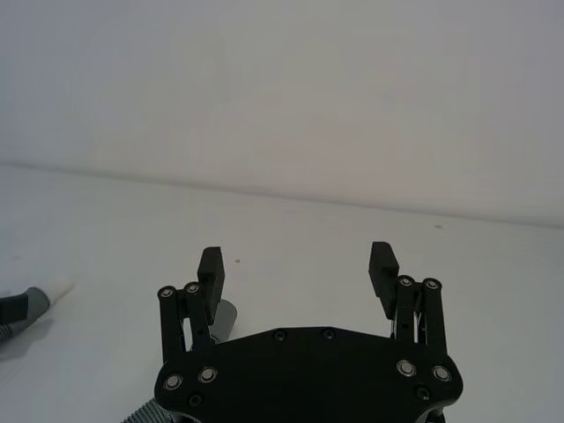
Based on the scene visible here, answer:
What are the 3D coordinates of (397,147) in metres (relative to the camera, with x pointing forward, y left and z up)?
(0.415, -0.136, 0.076)

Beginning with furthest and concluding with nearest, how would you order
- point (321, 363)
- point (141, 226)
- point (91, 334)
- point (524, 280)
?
point (141, 226), point (524, 280), point (91, 334), point (321, 363)

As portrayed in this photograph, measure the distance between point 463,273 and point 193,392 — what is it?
338mm

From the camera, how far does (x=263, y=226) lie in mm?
428

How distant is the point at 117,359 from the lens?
27.4 cm

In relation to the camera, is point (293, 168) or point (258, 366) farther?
point (293, 168)

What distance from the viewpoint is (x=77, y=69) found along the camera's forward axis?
1.518 feet

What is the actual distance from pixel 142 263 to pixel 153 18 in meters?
0.28

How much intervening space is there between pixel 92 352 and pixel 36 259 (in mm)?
153

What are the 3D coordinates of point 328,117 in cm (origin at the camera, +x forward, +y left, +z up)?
(41.4, -5.3, 11.2)

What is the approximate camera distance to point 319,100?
405 mm

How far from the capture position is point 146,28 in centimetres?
40.9

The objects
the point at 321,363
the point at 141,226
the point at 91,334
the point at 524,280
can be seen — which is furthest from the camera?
the point at 141,226

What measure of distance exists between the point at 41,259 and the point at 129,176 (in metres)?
0.21

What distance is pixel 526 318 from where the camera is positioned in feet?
1.02

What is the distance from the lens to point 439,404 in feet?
0.31

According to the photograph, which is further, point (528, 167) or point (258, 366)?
point (528, 167)

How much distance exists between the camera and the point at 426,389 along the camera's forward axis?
0.10 metres

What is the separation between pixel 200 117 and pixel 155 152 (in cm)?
10.0

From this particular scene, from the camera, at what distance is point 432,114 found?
38.3 cm

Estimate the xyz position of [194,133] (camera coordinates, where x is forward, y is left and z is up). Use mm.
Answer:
(473, 122, 106)

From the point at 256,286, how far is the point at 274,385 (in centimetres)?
24.7

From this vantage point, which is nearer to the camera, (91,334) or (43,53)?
(91,334)
